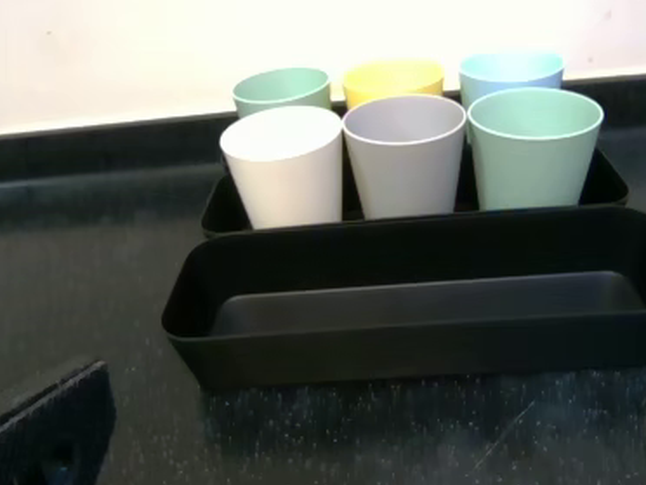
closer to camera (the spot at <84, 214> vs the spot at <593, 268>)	the spot at <593, 268>
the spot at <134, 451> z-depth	10.9in
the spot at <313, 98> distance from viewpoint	15.9in
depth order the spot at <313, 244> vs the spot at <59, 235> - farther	the spot at <59, 235>
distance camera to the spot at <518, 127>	13.6in
